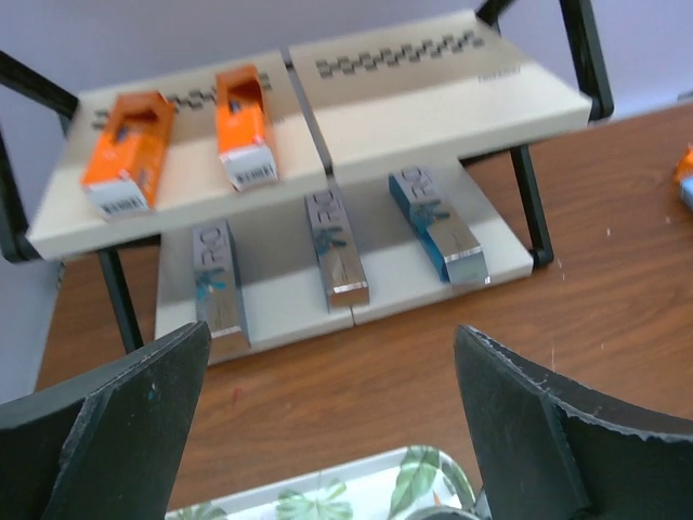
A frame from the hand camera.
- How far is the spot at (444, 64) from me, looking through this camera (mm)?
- 433 millimetres
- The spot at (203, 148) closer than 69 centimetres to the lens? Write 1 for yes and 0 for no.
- 1
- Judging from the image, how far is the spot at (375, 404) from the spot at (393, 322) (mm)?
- 103 millimetres
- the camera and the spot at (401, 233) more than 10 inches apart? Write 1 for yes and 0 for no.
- 1
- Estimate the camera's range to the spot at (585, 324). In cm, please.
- 47.7 centimetres
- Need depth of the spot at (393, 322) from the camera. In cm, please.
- 50.5 centimetres
